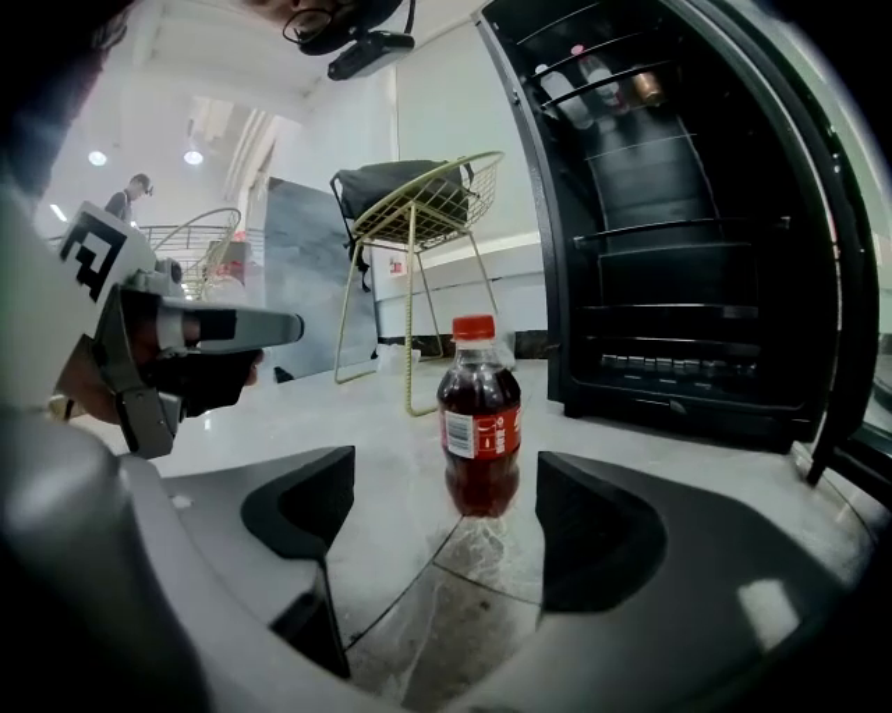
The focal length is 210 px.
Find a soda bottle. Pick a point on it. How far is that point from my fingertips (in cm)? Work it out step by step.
Where the fingertips would meet: pixel (427, 445), depth ≈ 10.7 cm
Soda bottle: pixel (478, 394), depth ≈ 12.8 cm
Forward = object depth − fingertip depth = 12.8 − 10.7 = 2.1 cm
Right of the fingertips ≈ 3.1 cm
Down from the fingertips ≈ -2.3 cm
Total distance = √(forward² + right² + down²) = √(2.1² + 3.1² + (-2.3)²) = 4.4 cm
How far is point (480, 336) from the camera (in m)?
0.14
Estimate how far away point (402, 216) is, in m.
0.47
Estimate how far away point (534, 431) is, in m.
0.27
